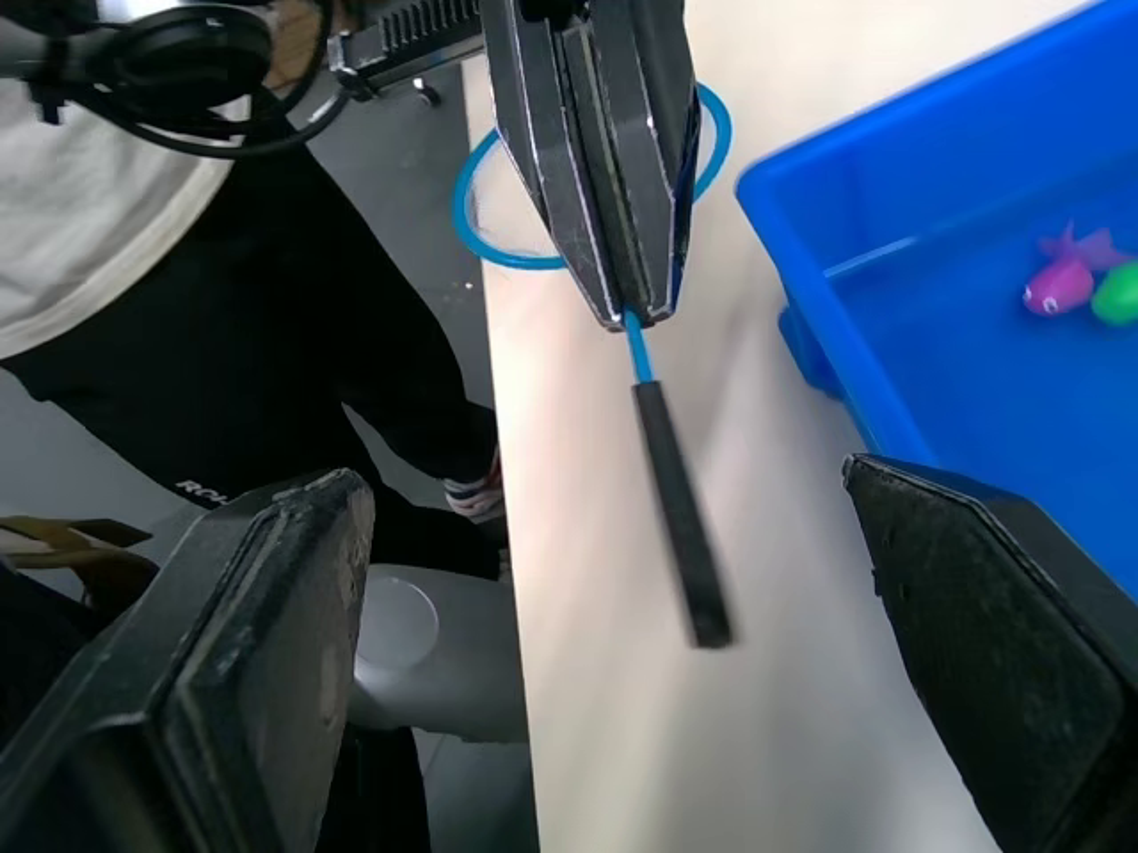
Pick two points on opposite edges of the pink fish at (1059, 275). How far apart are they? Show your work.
True span ≈ 3.6 cm
Opposite edges: (1028, 307), (1106, 229)
Apparent span = √((1106 - 1028)² + (307 - 229)²) = 110 px
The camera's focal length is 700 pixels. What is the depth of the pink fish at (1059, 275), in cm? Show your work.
Depth = focal length · true span / apparent span = 700 · 3.6 / 110 = 22.9 cm
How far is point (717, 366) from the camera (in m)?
0.276
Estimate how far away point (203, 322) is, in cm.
55.3
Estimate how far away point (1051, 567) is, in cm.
6.3
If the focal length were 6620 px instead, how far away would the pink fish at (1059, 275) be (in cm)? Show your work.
Depth = focal length · true span / apparent span = 6620 · 3.6 / 110 = 216.7 cm
